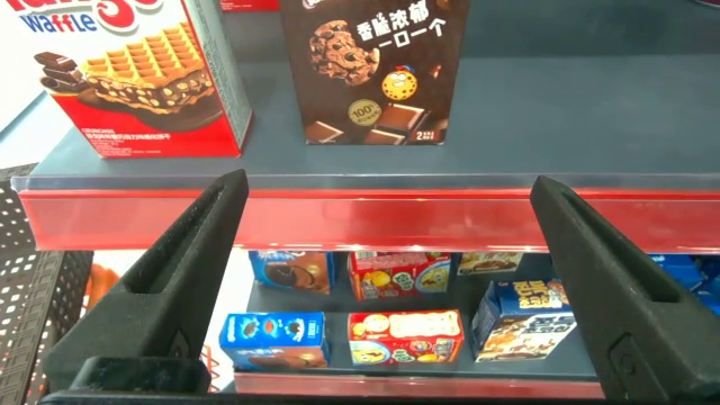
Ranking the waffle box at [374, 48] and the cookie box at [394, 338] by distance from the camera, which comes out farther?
The cookie box, it's more distant.

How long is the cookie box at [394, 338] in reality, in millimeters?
That's around 148 mm.

